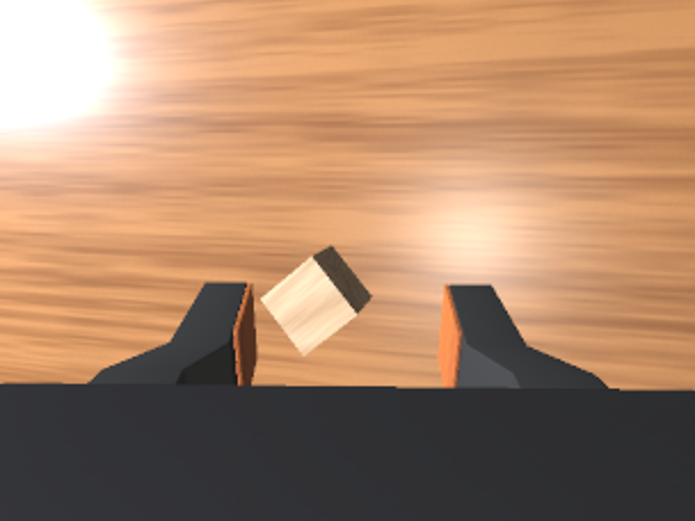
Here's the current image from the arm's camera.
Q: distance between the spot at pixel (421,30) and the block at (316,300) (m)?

0.074

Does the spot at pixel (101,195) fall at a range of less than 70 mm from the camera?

No.

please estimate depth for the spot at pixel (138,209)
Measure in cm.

16.9

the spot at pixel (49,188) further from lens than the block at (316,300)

Yes.

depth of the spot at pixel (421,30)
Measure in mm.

139

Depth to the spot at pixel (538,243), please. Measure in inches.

5.6

